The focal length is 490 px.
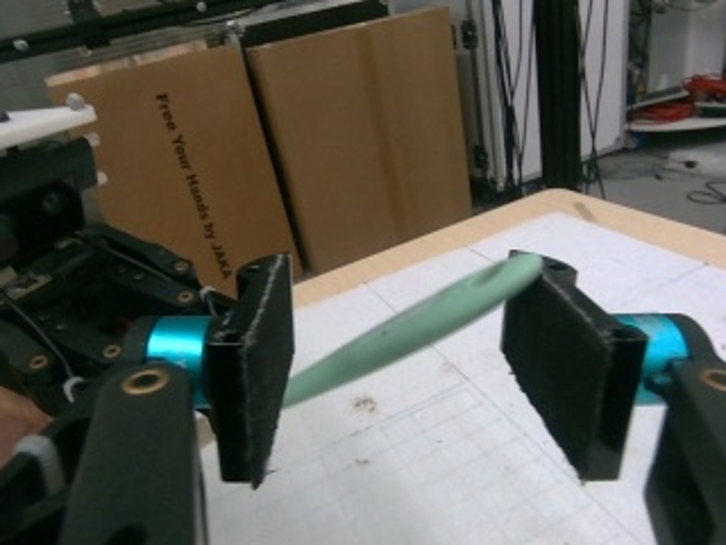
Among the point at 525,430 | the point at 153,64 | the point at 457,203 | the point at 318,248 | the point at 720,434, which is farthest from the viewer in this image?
the point at 457,203

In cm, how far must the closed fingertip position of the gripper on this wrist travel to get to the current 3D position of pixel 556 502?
23.0

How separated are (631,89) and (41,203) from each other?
304.2 centimetres

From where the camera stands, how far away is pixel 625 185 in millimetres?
2225

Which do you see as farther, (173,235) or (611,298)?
(173,235)

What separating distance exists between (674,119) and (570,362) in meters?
2.921

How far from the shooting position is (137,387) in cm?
6.6

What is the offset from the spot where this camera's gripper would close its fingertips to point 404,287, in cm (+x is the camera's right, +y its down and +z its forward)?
(3.8, 0.9, 41.5)

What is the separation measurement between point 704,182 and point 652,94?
783 millimetres

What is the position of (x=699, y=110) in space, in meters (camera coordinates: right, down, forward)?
(1.637, -0.790, 2.419)

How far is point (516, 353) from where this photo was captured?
9.7cm

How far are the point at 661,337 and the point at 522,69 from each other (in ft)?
4.718

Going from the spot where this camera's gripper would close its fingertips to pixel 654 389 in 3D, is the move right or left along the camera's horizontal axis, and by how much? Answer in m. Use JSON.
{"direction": "right", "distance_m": 0.040}

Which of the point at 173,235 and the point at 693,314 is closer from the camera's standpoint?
the point at 693,314

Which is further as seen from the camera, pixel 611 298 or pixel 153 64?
pixel 153 64

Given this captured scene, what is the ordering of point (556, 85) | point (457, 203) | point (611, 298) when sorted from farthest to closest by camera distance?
point (457, 203) → point (556, 85) → point (611, 298)

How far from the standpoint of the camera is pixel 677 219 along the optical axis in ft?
6.155

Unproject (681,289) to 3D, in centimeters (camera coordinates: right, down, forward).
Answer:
(27.2, 1.5, 42.5)

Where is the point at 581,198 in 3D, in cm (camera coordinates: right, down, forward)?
(29.3, -9.9, 66.7)

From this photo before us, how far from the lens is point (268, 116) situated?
1.757 metres

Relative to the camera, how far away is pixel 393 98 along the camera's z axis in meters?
1.853

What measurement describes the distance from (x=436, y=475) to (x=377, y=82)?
170.9 cm

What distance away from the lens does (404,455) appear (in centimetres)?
32.9

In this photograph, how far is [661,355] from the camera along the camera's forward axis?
77mm

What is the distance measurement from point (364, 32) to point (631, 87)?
169.2cm

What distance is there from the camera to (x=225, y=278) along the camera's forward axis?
6.283 feet

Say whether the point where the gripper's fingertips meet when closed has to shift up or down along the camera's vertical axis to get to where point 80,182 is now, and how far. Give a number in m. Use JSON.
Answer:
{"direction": "up", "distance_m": 0.042}
